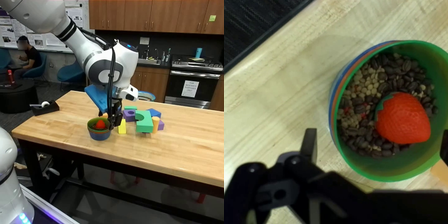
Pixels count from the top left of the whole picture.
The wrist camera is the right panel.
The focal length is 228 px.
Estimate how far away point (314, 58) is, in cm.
21.3
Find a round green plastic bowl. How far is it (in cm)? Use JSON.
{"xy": [445, 83], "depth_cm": 21.5}
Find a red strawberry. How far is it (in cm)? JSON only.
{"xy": [402, 119], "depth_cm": 18.6}
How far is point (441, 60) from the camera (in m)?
0.200
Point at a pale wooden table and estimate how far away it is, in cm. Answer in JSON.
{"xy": [278, 78], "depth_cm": 20.9}
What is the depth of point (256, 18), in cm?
100.6
